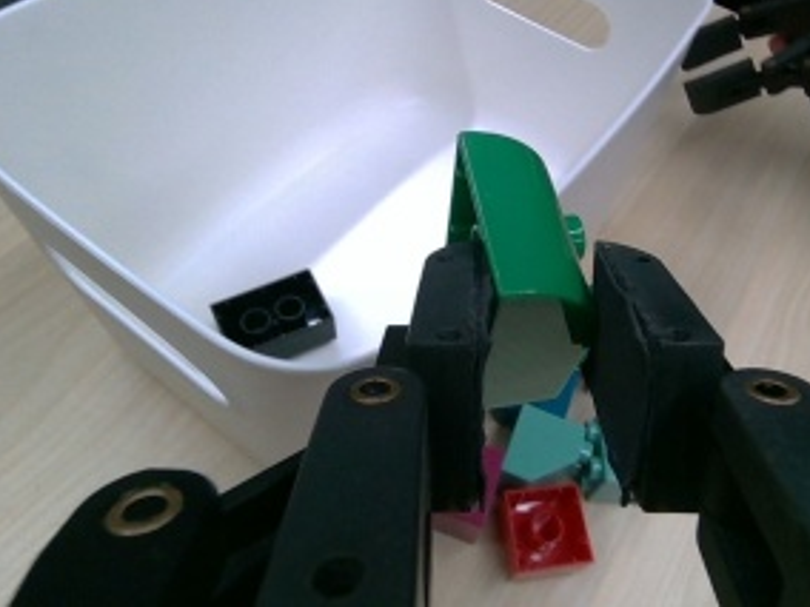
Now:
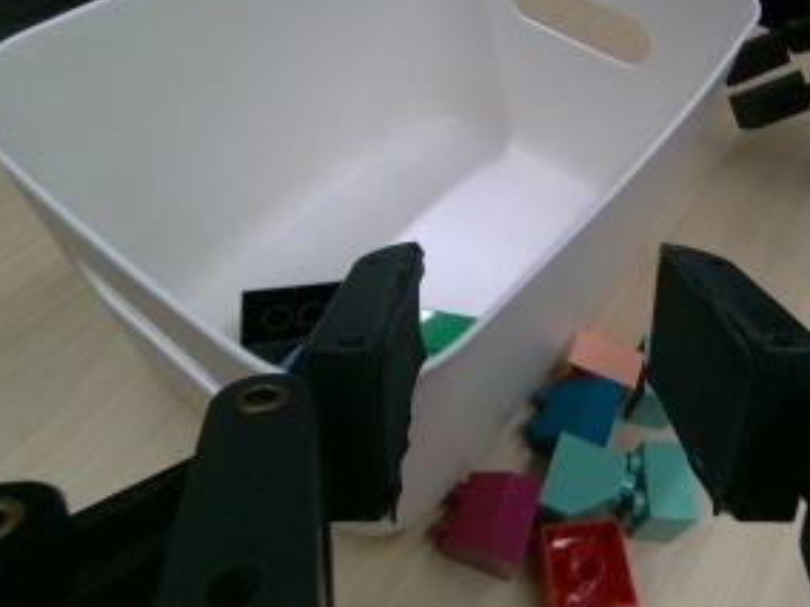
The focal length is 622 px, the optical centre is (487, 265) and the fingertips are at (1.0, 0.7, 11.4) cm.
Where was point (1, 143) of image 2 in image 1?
out of view
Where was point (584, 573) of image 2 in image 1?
[544, 534]
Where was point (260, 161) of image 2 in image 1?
[227, 144]
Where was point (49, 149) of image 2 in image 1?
[15, 136]
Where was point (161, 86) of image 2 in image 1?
[127, 72]
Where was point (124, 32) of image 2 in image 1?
[88, 18]
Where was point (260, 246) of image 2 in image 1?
[228, 229]
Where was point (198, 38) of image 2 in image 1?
[164, 23]
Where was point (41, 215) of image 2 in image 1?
[12, 204]
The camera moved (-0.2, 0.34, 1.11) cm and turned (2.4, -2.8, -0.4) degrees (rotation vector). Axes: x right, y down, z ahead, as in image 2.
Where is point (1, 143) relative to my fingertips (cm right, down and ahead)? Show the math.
In image 1: out of view, so can't triangulate
Depth by eye: about 19.2 cm
Right of the camera: about -15.2 cm
Down from the camera: about -3.8 cm
Offset = (right, down, depth) - fingertips = (-15.2, -3.8, 19.2) - (1.0, 0.7, 11.4) = (-16.2, -4.5, 7.8) cm
Would closing now pinch that exact spot? no
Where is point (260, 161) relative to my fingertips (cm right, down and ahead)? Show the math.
In image 1: (227, 144)
Lens distortion: small
Corrected for the turn = (227, 144) rotated by (-2.4, 2.8, 0.4) degrees = (264, 171)
Disparity in y = 171 - 161 = 10 px
Pixels from centre = 171 - 265 = -94 px
Depth = (focal length * move down - pixels from centre * move ahead) / disparity = (622 * 0.34 - (-94) * 1.11) / 10 = (211.48 - (-104.34)) / 10 = 315.82 / 10 = 31.6 cm
Right of the camera = (x - centre x) * depth / focal length = (260 - 487) * 31.6 / 622 = -11.5 cm
Down from the camera = (y - centre y) * depth / focal length = (161 - 265) * 31.6 / 622 = -5.3 cm
Offset = (right, down, depth) - fingertips = (-11.5, -5.3, 31.6) - (1.0, 0.7, 11.4) = (-12.5, -6.0, 20.2) cm
Would closing now pinch that exact spot? no
